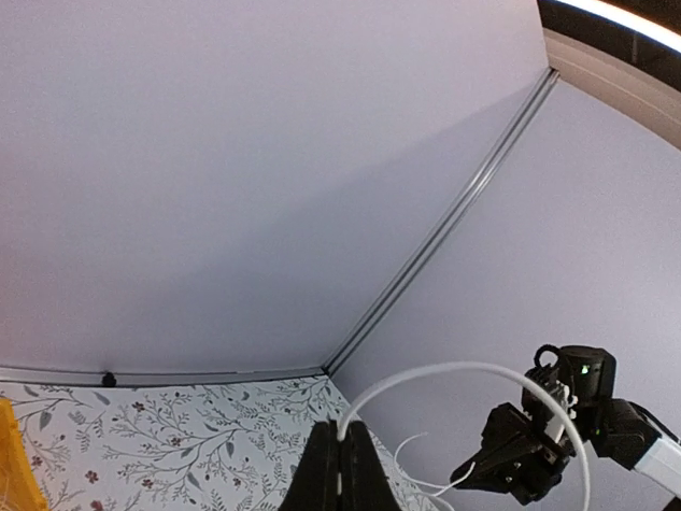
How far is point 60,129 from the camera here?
26.1 cm

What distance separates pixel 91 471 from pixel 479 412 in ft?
2.339

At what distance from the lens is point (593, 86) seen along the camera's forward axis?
82.93 inches

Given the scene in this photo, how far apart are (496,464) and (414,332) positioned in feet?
1.793

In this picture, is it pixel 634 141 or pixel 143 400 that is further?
pixel 634 141

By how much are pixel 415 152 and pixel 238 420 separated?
1.816ft

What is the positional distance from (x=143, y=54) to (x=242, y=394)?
572 mm

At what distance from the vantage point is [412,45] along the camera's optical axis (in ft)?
1.487

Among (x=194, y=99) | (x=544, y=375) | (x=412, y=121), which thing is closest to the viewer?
(x=544, y=375)

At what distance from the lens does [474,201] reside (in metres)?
0.803

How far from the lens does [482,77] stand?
1.930 ft

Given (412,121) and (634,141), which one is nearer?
(412,121)

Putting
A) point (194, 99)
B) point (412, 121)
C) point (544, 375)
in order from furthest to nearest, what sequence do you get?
1. point (412, 121)
2. point (194, 99)
3. point (544, 375)

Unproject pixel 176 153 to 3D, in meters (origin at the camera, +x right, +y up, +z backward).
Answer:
(-0.177, 0.110, -0.360)

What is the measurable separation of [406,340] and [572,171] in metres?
0.543

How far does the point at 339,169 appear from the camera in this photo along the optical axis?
0.527m

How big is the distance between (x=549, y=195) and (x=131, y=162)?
30.25 inches

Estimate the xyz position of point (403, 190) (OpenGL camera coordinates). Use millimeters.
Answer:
(117, 118, -660)

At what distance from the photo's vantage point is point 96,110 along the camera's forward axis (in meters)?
0.275

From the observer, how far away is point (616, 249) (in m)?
0.600

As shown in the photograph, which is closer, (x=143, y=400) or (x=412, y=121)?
(x=143, y=400)

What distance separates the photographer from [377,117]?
0.506 metres

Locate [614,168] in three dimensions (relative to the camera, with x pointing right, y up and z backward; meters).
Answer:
(0.589, 0.184, -0.620)
